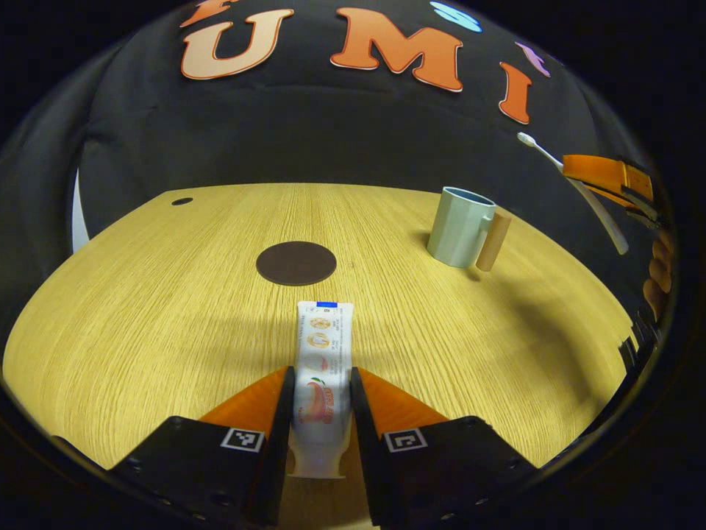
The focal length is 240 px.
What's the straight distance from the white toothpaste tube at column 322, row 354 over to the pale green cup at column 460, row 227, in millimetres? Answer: Roughly 250 mm
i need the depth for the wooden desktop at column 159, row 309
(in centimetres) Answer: Roughly 17.5 cm
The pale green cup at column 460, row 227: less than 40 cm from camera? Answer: Yep
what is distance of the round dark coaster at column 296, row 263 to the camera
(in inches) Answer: Roughly 10.9 in
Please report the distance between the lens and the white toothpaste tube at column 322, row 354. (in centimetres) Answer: Roughly 13.4 cm
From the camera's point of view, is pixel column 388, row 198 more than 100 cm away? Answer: Nope
